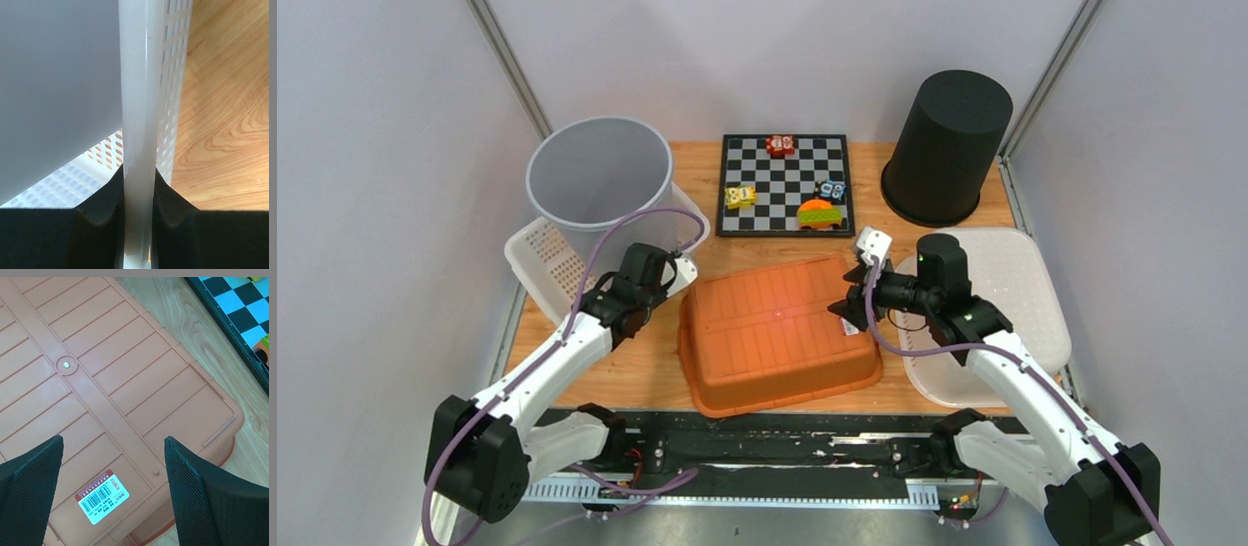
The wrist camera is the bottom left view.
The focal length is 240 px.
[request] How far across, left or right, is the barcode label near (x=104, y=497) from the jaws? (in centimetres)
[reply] 0.9 centimeters to the left
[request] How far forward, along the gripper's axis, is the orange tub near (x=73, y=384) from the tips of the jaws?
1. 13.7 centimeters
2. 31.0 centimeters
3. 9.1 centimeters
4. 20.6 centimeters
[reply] 3
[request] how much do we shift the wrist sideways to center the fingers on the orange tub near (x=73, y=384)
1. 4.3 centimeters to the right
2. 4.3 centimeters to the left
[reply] 2
